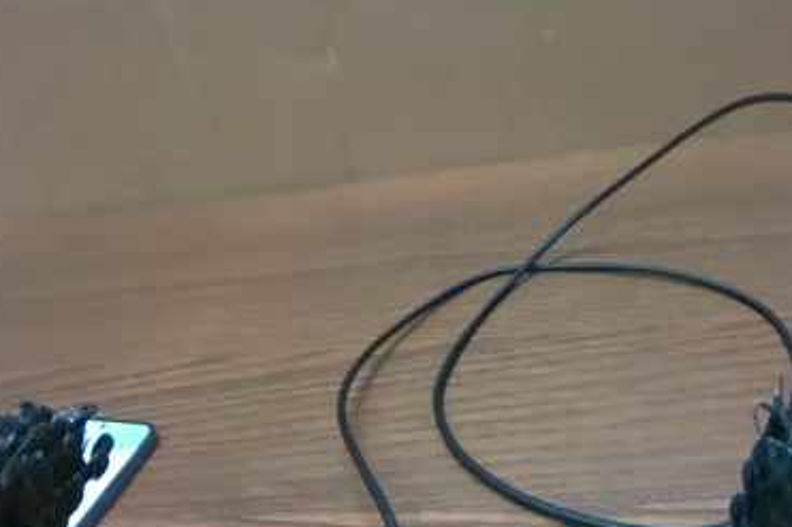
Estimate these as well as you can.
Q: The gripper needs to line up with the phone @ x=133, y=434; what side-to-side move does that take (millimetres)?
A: Left: 161 mm
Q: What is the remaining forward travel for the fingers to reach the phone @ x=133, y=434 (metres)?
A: Around 0.216 m
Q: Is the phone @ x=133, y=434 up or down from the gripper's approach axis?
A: Down
